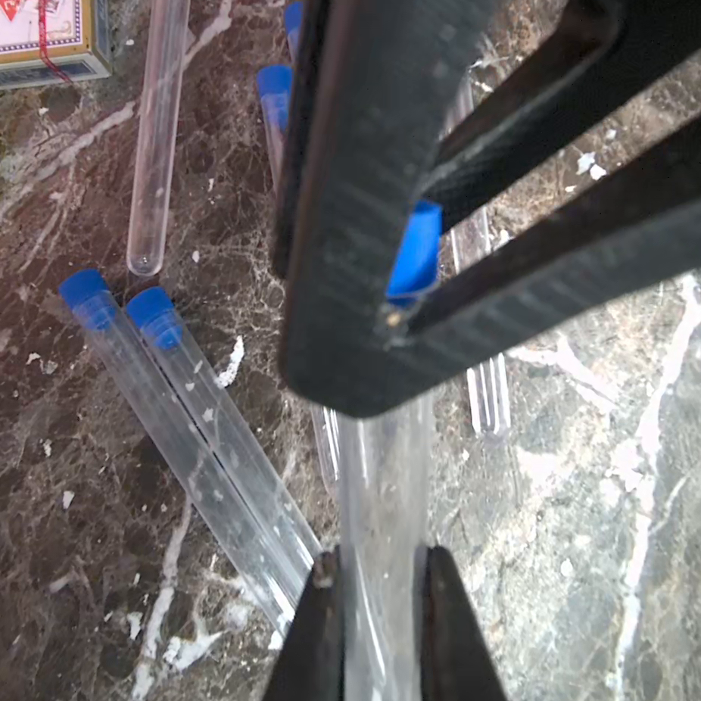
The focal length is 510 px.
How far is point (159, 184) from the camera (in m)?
0.212
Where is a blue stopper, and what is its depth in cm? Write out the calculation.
Position in the image: (150, 308)
Edge pixels: (139, 293), (177, 344)
Apparent span = √((177 − 139)² + (344 − 293)²) = 64 px
Physical span ≈ 2.3 cm
Depth = focal length × physical span / apparent span = 510 × 2.3 / 64 = 18.3 cm
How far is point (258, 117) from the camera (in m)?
0.219
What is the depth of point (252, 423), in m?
0.203
